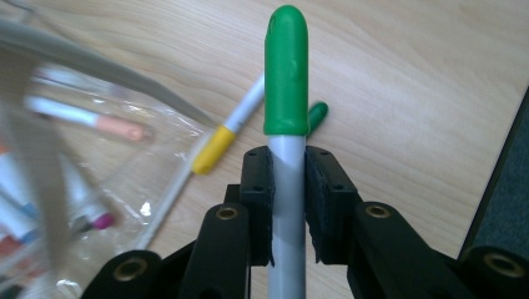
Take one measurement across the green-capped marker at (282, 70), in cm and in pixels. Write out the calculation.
Physical size ≈ 1.7 cm
Opposite edges: (265, 70), (307, 70)
Size in the image = 307 - 265 = 42 px
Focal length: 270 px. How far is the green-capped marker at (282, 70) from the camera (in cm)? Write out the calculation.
Depth = focal length × physical size / size in the image = 270 × 1.7 / 42 = 10.9 cm
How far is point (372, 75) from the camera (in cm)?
24.9
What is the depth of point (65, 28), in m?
0.279
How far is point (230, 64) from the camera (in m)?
0.260
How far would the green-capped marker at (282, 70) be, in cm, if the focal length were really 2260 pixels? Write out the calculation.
Depth = focal length × physical size / size in the image = 2260 × 1.7 / 42 = 91.5 cm
